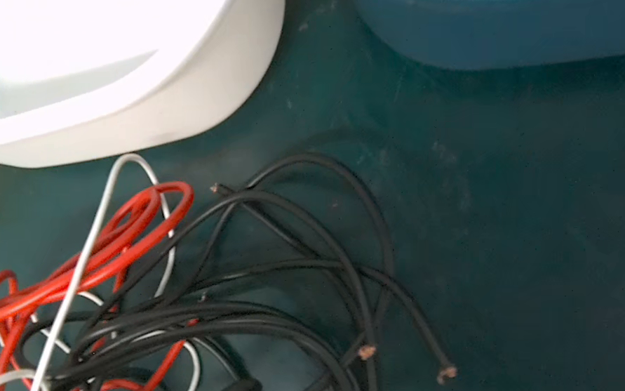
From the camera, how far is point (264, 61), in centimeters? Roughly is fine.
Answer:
16 cm
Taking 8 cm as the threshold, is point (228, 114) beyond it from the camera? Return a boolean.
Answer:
true
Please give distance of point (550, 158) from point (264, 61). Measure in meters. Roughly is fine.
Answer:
0.09 m
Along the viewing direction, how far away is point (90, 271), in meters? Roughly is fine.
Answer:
0.12 m
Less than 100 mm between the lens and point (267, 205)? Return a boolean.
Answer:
false
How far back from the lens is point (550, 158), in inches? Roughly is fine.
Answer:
6 in
